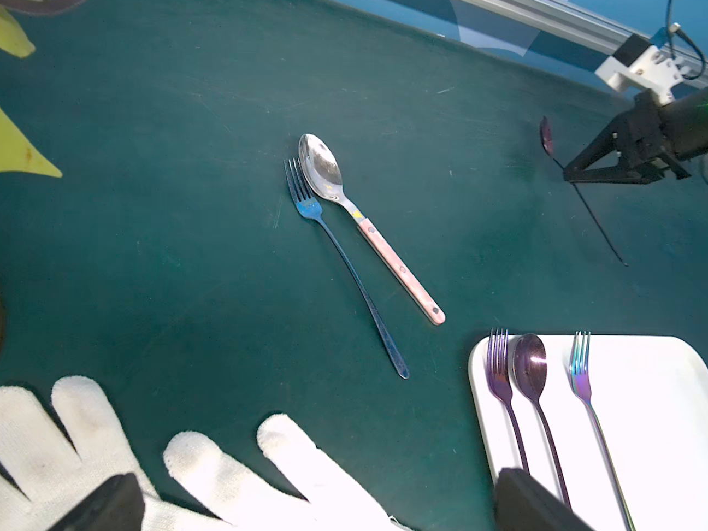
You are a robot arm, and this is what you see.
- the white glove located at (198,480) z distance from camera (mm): 220
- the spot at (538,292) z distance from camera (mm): 406
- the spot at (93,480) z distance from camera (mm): 201
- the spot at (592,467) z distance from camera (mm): 340
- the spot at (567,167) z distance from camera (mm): 469
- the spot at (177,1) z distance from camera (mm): 385
